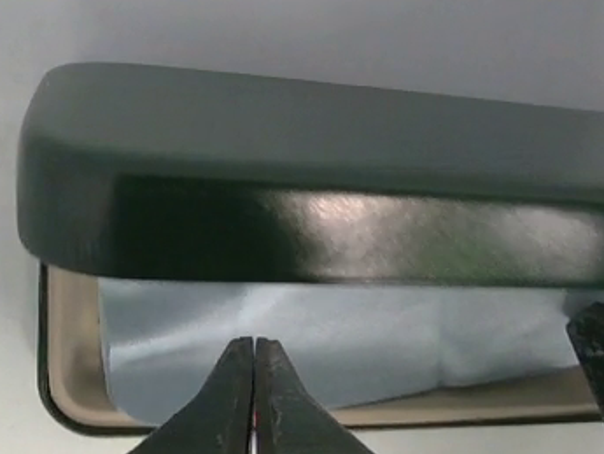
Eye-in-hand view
How far sideways must you move the gripper to be aligned with the light blue cloth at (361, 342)?
right by 0.03 m
